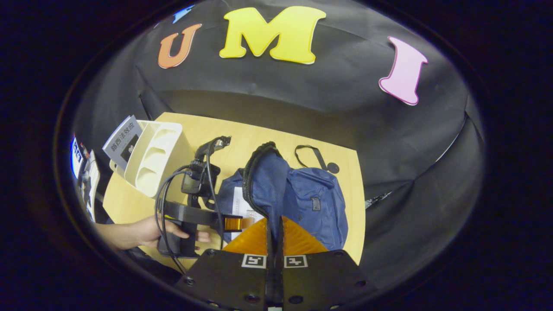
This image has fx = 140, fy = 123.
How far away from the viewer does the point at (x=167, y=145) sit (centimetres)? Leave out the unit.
31.5
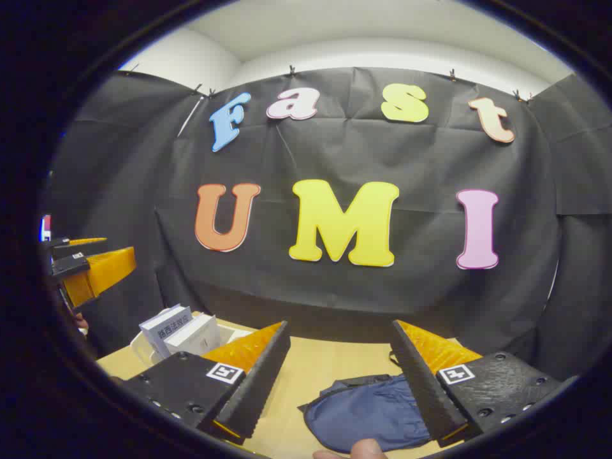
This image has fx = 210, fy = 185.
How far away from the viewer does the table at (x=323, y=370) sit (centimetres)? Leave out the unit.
50.8
